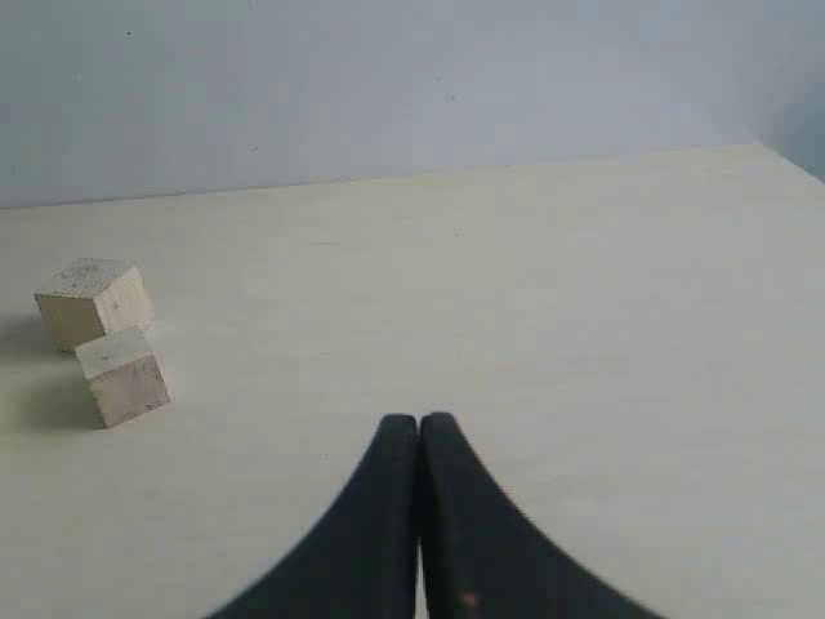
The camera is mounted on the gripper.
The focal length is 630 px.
Question: remaining gripper advance to the smallest tan cube located at (119, 361)?
[A] 0.14 m
[B] 0.25 m
[C] 0.08 m
Answer: [B]

Question: distance left right from fingers to the smallest tan cube located at (119, 361)?
[A] right 0.18 m
[B] left 0.18 m
Answer: [B]

